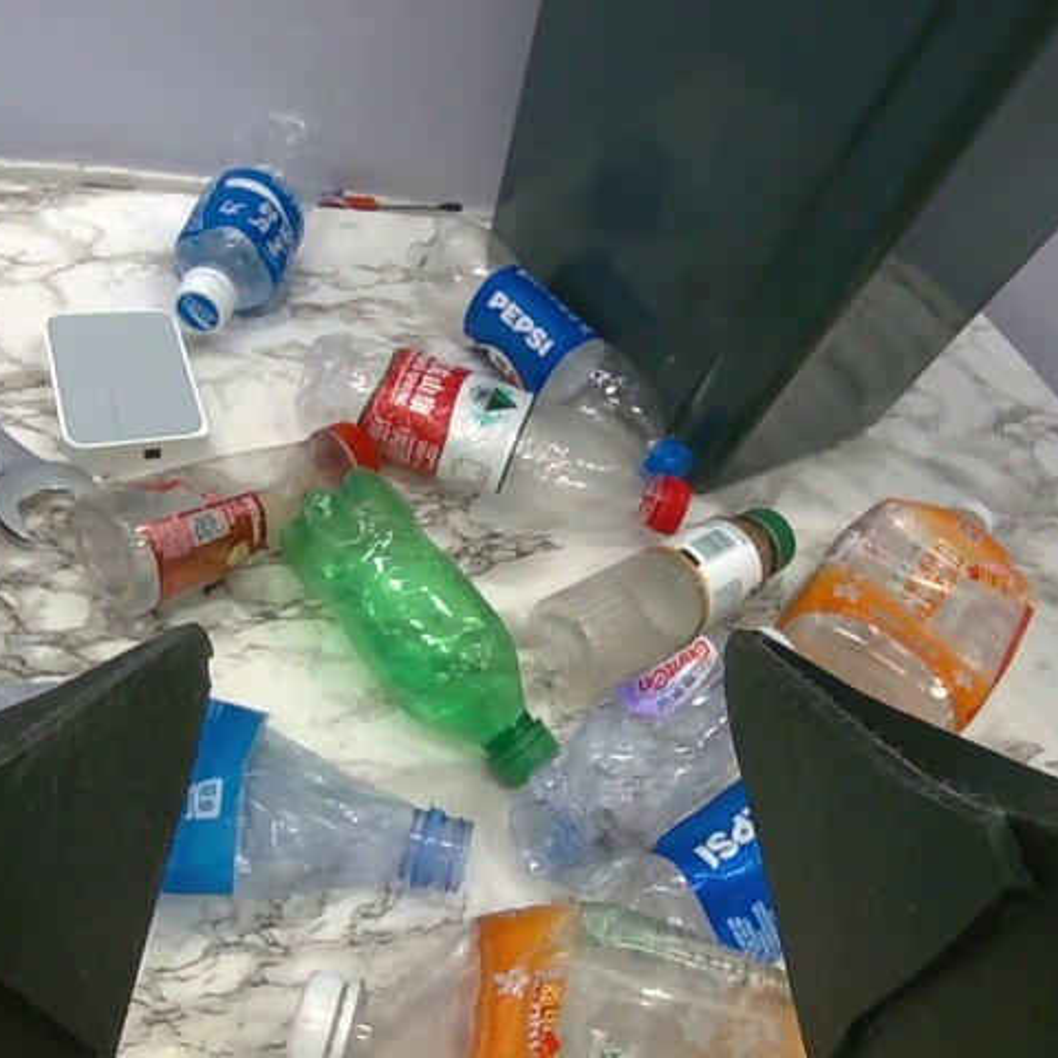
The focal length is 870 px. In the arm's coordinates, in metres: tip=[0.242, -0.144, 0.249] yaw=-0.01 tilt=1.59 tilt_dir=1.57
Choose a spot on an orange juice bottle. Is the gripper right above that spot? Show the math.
Orange juice bottle: at (918, 605)
Where the gripper would land: (323, 964)
Offset right in the picture ≈ 0.282 m
Offset up in the picture ≈ 0.192 m
Picture right, in the arm's axes = (cos(yaw), sin(yaw)) = (cos(-0.01), sin(-0.01)) = (1.000, -0.010)
Picture up, in the arm's axes = (-sin(yaw), cos(yaw)) = (0.010, 1.000)
Move = offset right × picture right + offset up × picture up = 0.282 × (1.000, -0.010) + 0.192 × (0.010, 1.000) = (0.284, 0.189) m
Target = tip + move = (0.242, -0.144) + (0.284, 0.189) = (0.526, 0.045) m
Distance to move = √(0.284² + 0.189²) = 0.341 m
Lined up (within 0.02 m)? 0.341 ≥ 0.02, so no
